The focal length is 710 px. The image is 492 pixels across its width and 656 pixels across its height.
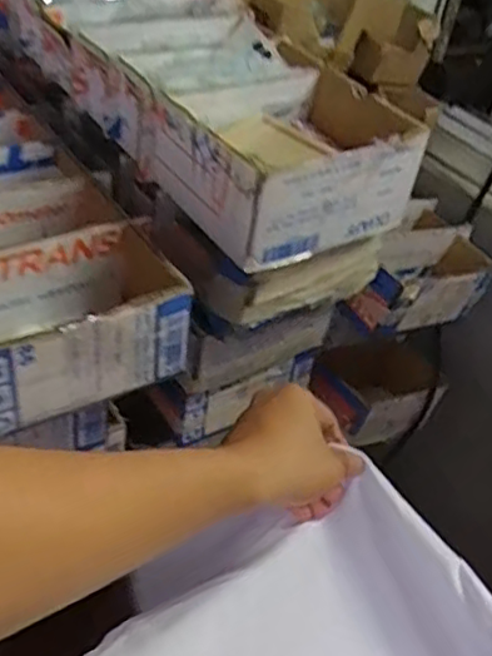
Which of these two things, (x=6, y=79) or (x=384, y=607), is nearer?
(x=384, y=607)

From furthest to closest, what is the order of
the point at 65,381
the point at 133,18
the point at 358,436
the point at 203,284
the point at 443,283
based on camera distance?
the point at 358,436 > the point at 443,283 > the point at 133,18 > the point at 203,284 > the point at 65,381

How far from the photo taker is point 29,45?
2.266 ft

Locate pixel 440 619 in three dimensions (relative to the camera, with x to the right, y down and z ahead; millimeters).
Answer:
(121, 182, 441)

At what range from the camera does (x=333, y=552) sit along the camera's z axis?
0.483 metres

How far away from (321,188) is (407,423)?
1.354 feet

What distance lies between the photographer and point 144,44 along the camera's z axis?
0.600m

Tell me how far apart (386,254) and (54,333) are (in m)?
0.408

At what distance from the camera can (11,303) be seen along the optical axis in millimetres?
494

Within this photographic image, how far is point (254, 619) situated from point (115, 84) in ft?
1.322

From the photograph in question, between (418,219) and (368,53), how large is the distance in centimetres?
19.0

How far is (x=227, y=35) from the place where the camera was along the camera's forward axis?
2.075 ft

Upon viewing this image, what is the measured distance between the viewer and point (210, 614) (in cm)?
46.7

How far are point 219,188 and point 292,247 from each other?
6.5 centimetres

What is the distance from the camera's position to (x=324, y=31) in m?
0.694

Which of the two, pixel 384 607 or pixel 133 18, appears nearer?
pixel 384 607

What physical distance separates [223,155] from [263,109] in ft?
0.461

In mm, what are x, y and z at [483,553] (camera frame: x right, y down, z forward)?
(319, 304, 951)

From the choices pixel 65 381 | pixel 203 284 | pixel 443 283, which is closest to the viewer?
pixel 65 381

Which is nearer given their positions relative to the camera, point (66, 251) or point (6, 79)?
point (66, 251)

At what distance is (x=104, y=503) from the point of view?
1.140 feet

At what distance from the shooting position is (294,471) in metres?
0.435

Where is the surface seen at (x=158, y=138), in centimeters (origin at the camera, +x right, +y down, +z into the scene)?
(-6.5, -14.0, 52.2)
